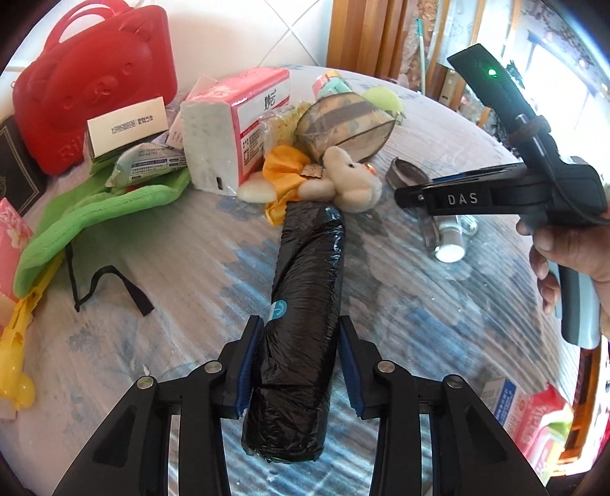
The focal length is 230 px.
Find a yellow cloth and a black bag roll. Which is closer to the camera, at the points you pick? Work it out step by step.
Yellow cloth: pixel (284, 162), depth ≈ 16.6 cm
Black bag roll: pixel (284, 424), depth ≈ 7.3 cm
Comparison: 7.3 < 16.6
Closer to the camera: black bag roll
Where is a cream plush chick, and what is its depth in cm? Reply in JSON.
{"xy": [357, 183], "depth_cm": 15.9}
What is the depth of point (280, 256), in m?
0.128
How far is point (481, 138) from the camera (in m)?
0.370
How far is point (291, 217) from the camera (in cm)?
13.8
